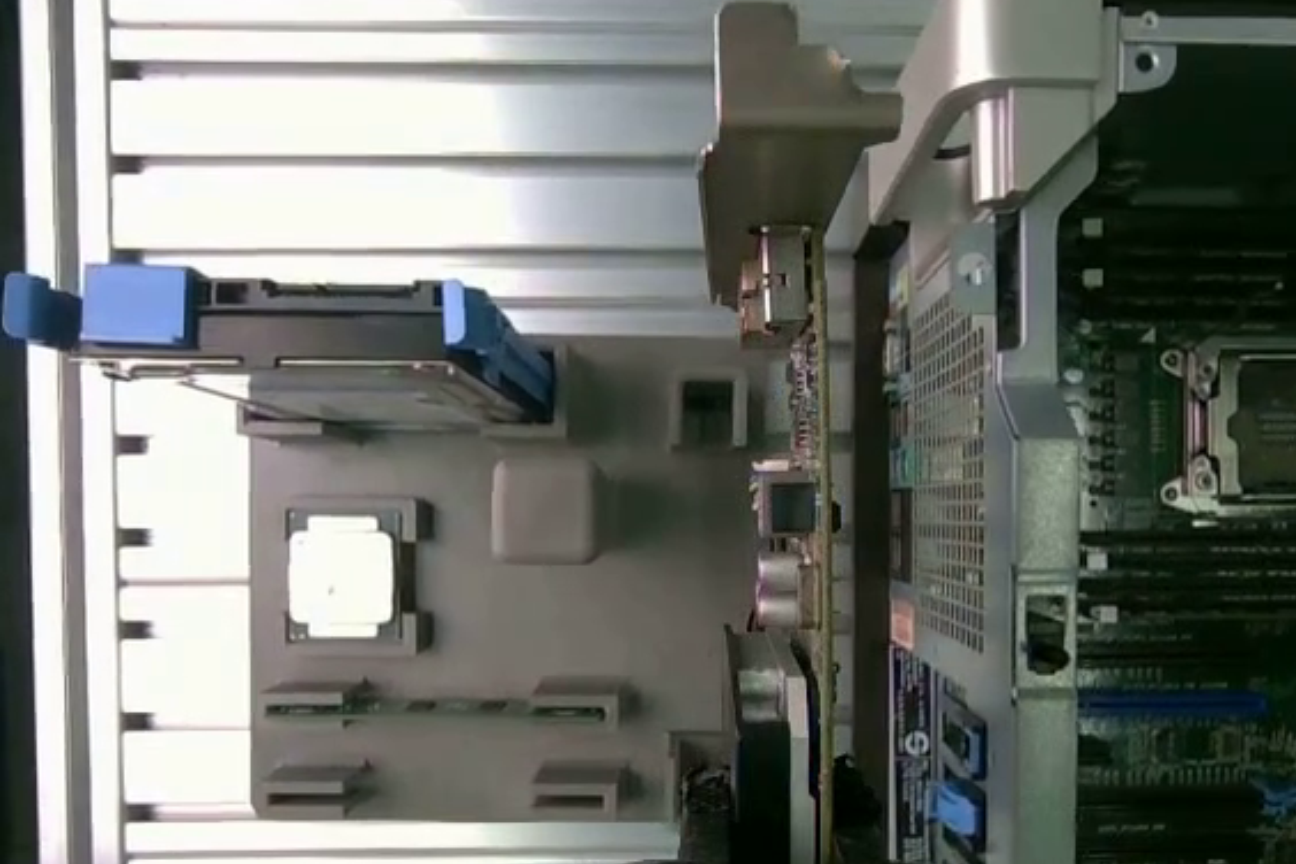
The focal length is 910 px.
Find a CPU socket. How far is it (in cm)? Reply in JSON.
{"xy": [1283, 412], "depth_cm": 37.8}
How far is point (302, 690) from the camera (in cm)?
36.4
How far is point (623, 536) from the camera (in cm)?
38.9
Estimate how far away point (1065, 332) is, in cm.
37.6
